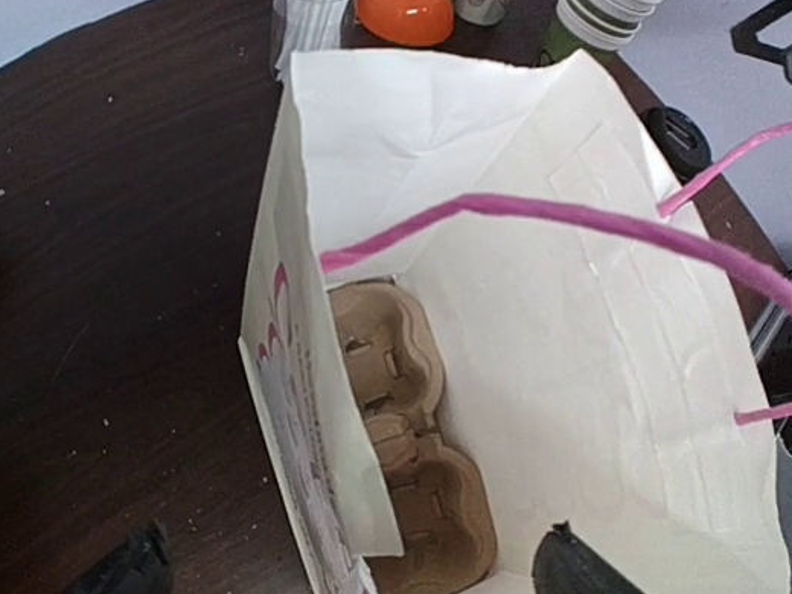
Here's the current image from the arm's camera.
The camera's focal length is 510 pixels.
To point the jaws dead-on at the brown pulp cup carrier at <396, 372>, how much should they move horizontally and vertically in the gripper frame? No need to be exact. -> 3 cm right / 11 cm down
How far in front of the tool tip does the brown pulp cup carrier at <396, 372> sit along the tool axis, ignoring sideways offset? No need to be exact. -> about 23 cm
